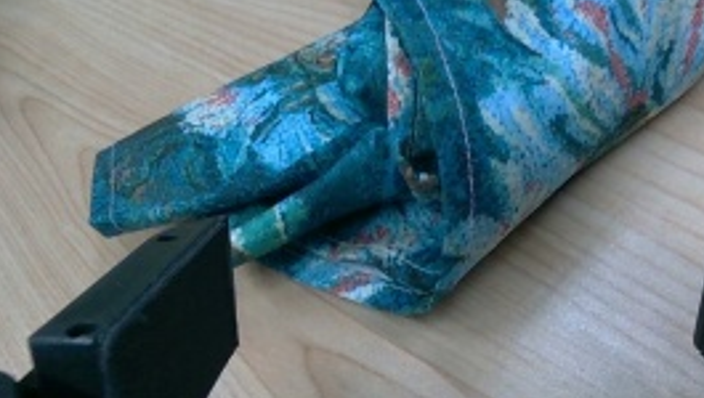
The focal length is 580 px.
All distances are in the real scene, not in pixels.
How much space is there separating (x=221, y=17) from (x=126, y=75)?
4.5 cm

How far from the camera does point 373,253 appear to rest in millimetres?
141

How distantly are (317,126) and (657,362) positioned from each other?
0.331 ft

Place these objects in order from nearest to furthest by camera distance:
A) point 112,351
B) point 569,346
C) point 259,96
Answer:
point 112,351, point 569,346, point 259,96

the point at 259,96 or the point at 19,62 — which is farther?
the point at 19,62

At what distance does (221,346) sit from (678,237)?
100 millimetres

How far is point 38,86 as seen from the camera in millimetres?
255

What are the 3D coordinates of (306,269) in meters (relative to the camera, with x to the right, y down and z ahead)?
(-0.011, 0.018, 0.146)

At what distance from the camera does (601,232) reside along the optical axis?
13.0cm

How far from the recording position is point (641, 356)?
109 millimetres

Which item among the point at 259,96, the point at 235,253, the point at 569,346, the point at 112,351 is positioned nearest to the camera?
the point at 112,351

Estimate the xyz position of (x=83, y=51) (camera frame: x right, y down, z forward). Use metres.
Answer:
(-0.115, -0.063, 0.264)

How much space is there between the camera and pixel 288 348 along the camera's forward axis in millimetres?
135

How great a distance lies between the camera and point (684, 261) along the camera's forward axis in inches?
4.67

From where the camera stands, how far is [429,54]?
11.4cm

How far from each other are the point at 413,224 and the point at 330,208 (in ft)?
0.071

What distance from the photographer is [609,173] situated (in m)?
0.139

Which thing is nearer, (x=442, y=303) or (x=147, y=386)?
(x=147, y=386)

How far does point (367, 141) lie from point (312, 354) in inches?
1.99

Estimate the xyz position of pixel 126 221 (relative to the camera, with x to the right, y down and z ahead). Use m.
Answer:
(-0.055, 0.006, 0.146)

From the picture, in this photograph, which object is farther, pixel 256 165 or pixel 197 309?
pixel 256 165

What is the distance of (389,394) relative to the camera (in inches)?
4.76

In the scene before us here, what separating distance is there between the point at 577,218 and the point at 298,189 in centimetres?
6.9
